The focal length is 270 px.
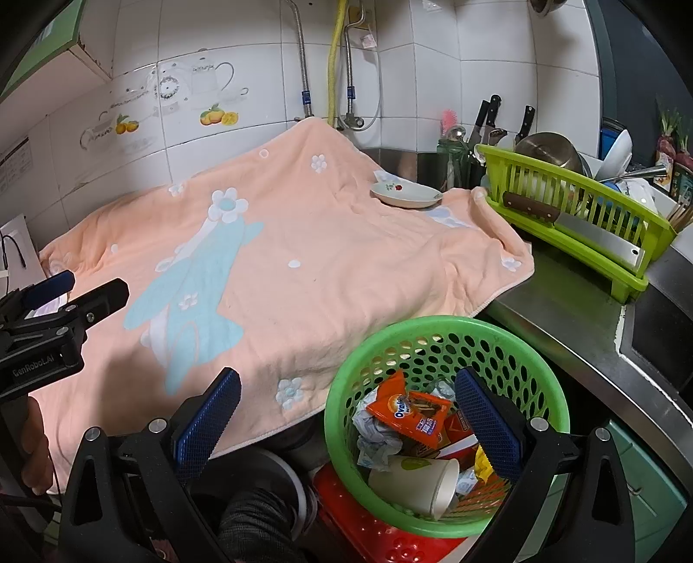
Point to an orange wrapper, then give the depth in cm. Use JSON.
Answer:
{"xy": [407, 412], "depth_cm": 25.8}

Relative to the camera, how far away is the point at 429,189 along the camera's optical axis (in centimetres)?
64.9

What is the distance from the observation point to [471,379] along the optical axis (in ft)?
0.309

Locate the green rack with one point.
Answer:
(576, 204)

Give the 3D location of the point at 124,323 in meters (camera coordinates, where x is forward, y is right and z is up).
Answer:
(0.291, -0.325, -0.042)

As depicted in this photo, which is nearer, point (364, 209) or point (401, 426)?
point (401, 426)

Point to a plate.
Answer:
(407, 194)

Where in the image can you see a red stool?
(390,541)

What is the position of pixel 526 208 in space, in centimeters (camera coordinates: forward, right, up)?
(38.5, 32.8, 15.7)

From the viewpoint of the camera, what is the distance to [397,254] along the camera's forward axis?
0.391 meters

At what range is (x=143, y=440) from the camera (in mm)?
53

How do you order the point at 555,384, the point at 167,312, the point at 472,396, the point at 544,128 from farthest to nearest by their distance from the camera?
the point at 544,128 → the point at 167,312 → the point at 555,384 → the point at 472,396

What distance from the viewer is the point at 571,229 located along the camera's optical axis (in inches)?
12.93

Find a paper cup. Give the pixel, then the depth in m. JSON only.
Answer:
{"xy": [416, 481], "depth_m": 0.207}

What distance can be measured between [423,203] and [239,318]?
0.465 m

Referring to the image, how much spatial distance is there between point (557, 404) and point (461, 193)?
1.723ft

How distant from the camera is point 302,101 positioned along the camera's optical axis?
569 mm

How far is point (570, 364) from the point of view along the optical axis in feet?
0.760

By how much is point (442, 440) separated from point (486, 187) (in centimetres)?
55.9

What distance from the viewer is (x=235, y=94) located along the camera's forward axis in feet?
1.586

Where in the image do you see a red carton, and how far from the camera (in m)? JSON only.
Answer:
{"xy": [457, 427], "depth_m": 0.260}

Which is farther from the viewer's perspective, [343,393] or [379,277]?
[379,277]

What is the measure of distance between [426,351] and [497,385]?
4.73 inches
